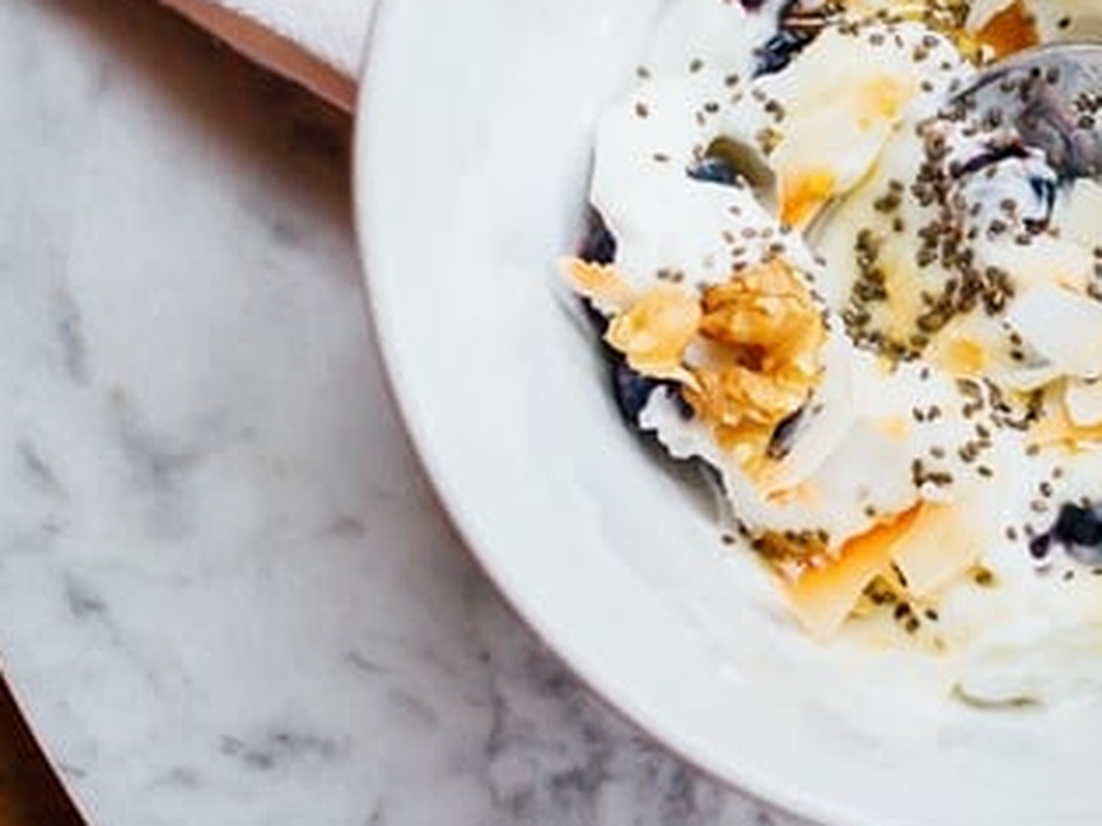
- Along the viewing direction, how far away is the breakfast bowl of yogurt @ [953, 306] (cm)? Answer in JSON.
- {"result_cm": 46.0}
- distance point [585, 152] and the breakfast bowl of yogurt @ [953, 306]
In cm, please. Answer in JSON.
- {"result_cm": 4.4}
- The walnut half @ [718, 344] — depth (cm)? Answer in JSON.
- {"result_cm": 44.5}
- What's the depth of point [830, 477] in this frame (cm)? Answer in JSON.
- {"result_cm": 45.0}
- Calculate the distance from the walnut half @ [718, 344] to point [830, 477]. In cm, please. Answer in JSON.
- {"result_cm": 2.0}
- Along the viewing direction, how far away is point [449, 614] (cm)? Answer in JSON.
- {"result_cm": 47.9}
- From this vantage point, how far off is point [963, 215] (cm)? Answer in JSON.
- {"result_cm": 46.2}
